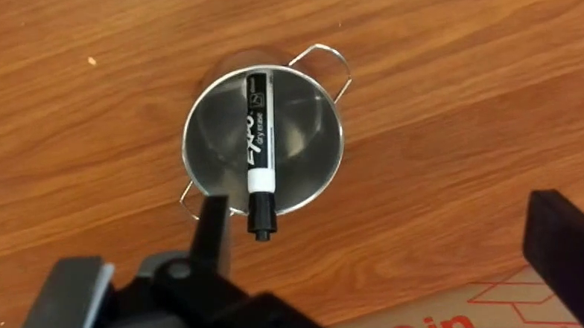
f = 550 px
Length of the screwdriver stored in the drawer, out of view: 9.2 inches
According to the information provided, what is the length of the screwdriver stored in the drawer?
The screwdriver stored in the drawer is 9.2 inches long.

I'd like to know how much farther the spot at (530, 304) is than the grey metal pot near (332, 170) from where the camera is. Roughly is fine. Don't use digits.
four inches

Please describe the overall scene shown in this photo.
A dry erase marker with a black cap rests across the top of a small, round metal pot with two wire handles. The pot stands on a brown wood-grain surface. Dark gripper parts appear at the lower left and right edges, and part of a cardboard item with red printing is visible at the bottom.

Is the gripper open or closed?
The gripper is open.

